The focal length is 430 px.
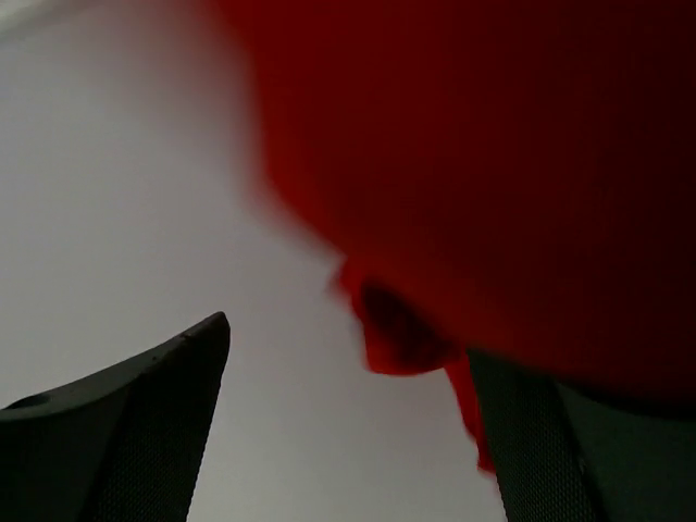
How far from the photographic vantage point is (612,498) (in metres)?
0.07

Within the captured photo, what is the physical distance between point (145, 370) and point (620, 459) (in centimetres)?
8.9

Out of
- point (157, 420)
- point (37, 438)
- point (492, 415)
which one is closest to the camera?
point (37, 438)

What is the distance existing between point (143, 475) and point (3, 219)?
0.23 meters

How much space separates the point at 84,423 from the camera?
68mm

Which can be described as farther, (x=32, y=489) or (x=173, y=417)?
(x=173, y=417)

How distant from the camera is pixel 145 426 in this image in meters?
0.09

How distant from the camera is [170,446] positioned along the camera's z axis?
0.327ft

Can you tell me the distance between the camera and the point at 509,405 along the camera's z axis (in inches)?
4.27

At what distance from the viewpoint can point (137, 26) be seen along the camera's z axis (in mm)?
229

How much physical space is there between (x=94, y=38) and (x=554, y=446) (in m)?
0.28

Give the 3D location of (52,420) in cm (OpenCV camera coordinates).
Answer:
(-4.3, 2.3, 6.1)

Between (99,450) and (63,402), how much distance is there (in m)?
0.01

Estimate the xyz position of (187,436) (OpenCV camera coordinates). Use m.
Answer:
(-0.043, 0.045, 0.110)

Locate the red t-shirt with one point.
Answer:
(489, 163)

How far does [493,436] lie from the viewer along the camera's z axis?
0.400 feet

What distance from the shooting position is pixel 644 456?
0.194 ft
